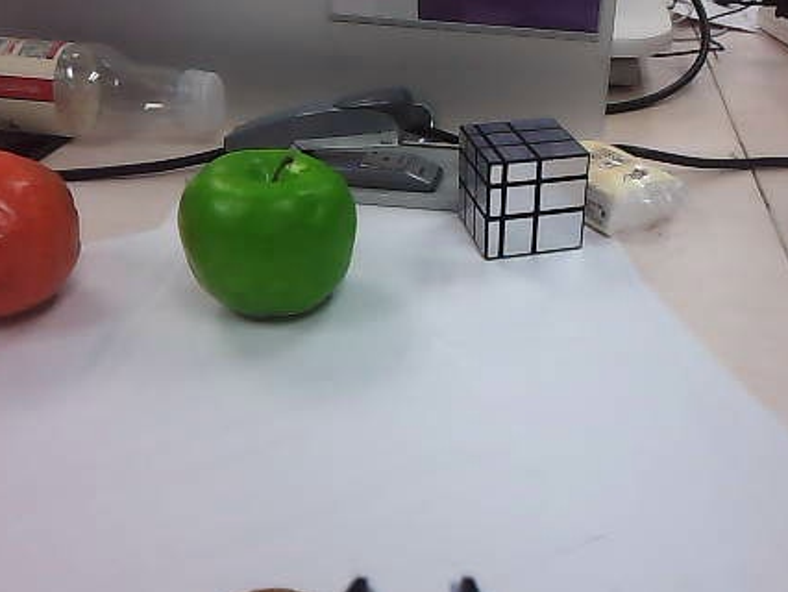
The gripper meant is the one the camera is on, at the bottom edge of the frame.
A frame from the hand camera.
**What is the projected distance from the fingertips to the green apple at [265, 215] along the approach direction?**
26.0 cm

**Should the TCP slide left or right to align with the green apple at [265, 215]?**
left

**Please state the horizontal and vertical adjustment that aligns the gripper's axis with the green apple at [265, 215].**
left by 9.5 cm, down by 9.4 cm

